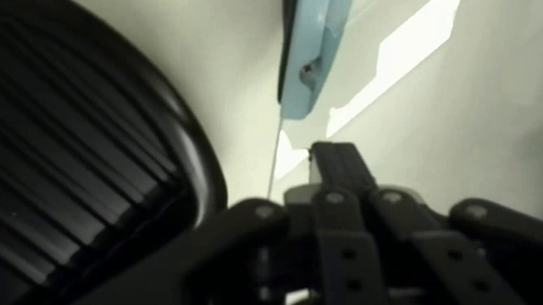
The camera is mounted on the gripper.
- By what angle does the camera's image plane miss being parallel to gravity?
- 62 deg.
